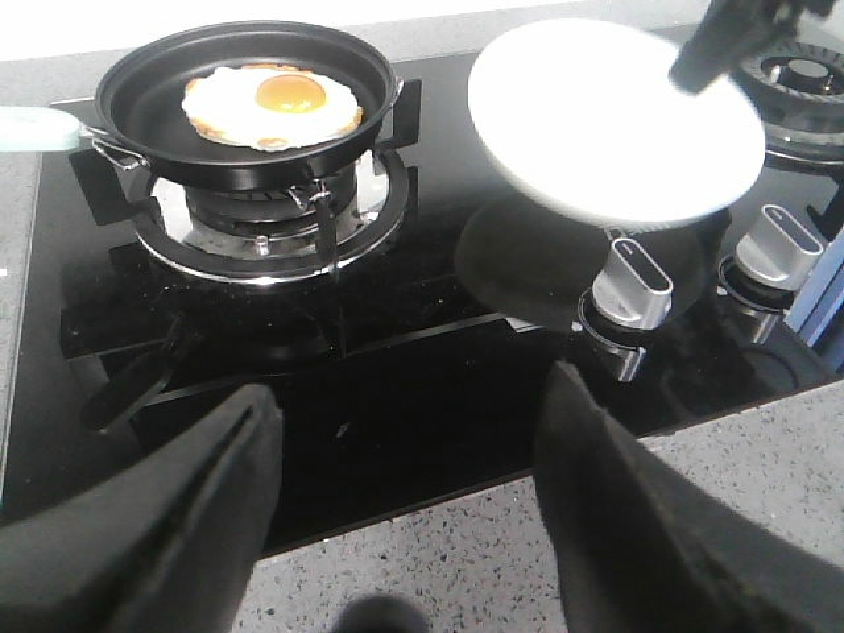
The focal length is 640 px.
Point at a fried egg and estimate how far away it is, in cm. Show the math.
Position in the image: (261, 106)
Edge pixels: (182, 107), (359, 107)
Apparent size = 359 − 182 = 177 px
Physical size ≈ 10.2 cm
Depth = focal length × physical size ÷ apparent size = 640 × 10.2 ÷ 177 = 36.9 cm
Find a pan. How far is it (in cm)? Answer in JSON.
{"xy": [148, 132], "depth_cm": 37.2}
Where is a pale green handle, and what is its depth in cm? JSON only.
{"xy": [28, 128], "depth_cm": 29.2}
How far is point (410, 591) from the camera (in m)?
0.256
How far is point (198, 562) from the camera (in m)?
0.082
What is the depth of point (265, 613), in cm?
24.9
